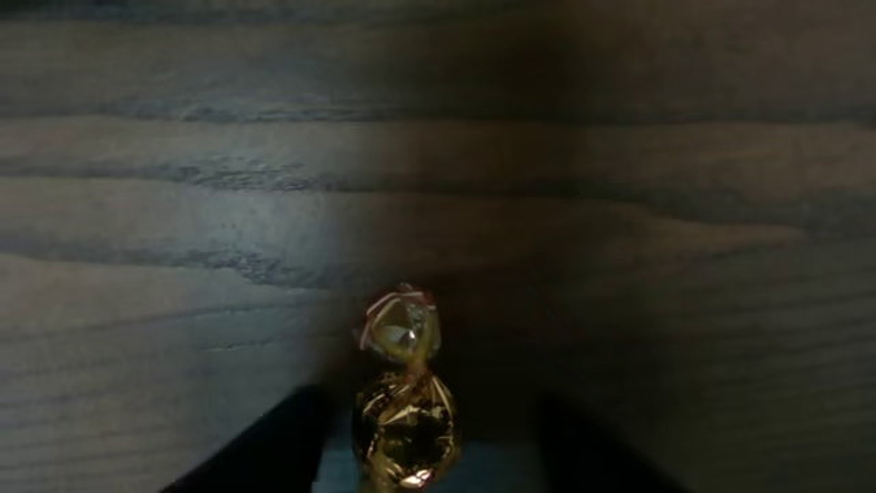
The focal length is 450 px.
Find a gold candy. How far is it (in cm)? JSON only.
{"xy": [405, 410], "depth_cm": 8.6}
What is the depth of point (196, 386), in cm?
9.9
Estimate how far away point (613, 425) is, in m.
0.10
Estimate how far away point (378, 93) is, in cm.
8.9
